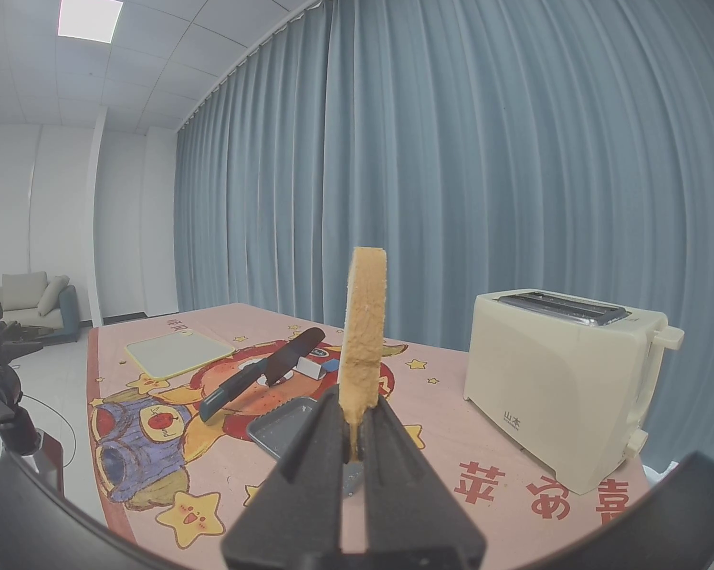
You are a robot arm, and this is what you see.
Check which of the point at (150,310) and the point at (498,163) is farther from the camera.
point at (150,310)
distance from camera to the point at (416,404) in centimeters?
34.3
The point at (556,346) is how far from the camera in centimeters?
19.3
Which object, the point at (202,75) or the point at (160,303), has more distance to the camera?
point at (160,303)
